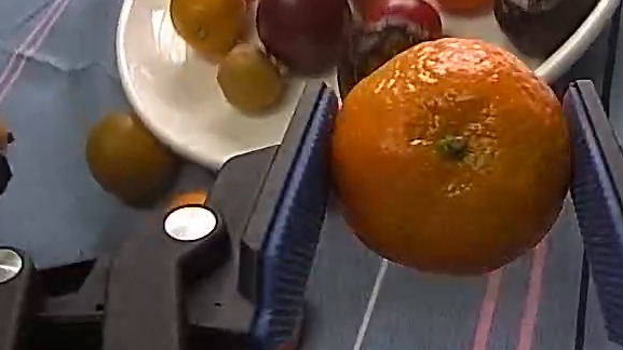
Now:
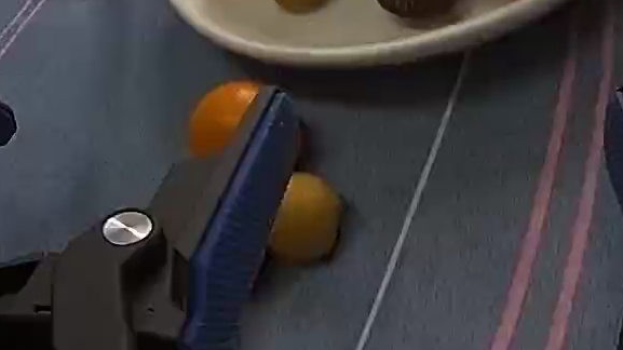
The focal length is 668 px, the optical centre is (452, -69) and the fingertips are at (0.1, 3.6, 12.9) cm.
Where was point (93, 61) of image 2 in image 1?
[61, 154]
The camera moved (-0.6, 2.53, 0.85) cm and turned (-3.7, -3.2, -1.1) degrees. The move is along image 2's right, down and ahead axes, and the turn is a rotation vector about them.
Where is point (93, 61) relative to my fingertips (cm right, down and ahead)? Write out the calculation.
Same point in image 1: (61, 154)
Lens distortion: too large to triangulate
Depth ≈ 28.8 cm
Right of the camera ≈ -17.6 cm
Down from the camera ≈ 6.4 cm
Offset = (right, down, depth) - fingertips = (-17.6, 6.4, 28.8) - (0.1, 3.6, 12.9) = (-17.7, 2.8, 15.9) cm
If I closed now, would that point be between the fingertips? no
